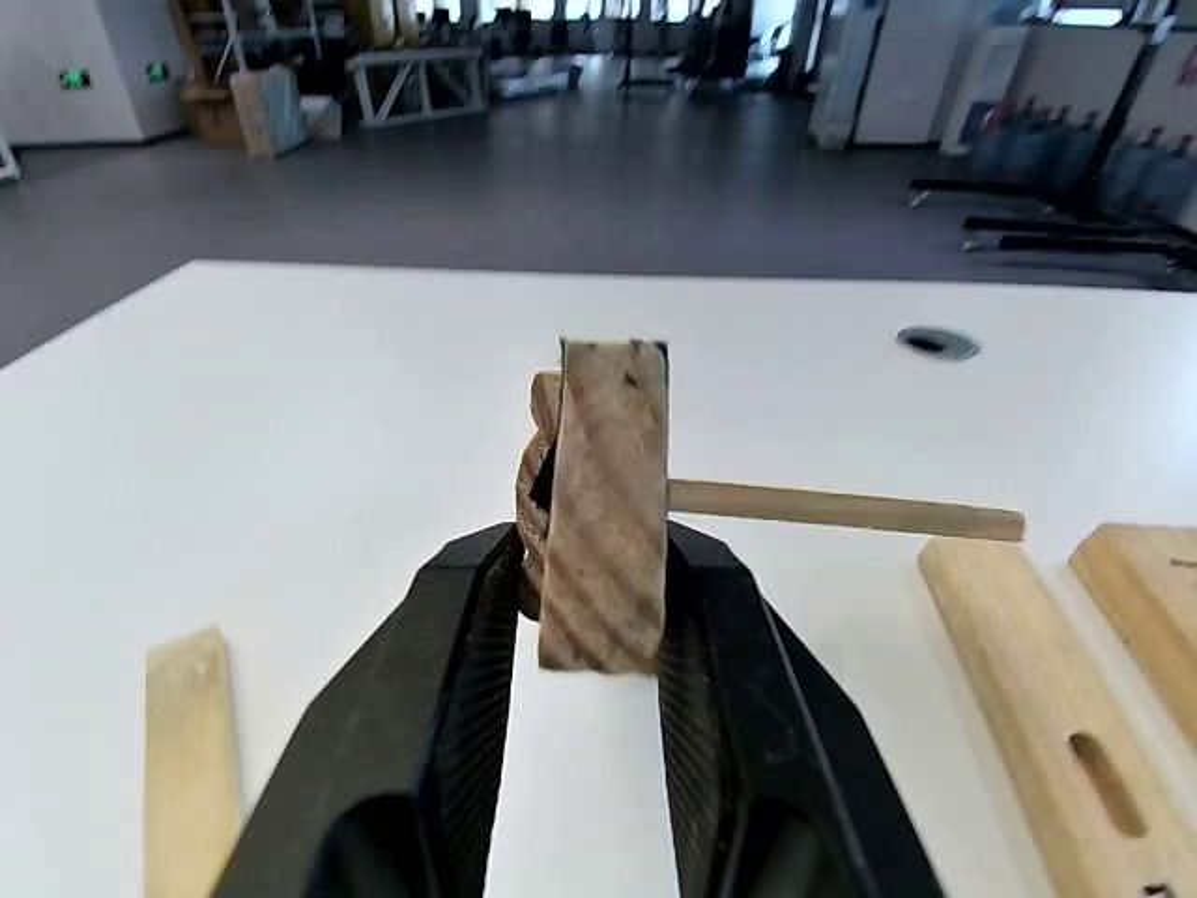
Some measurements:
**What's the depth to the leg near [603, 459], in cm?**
approximately 7.7 centimeters

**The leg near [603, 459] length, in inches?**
approximately 1.8 inches

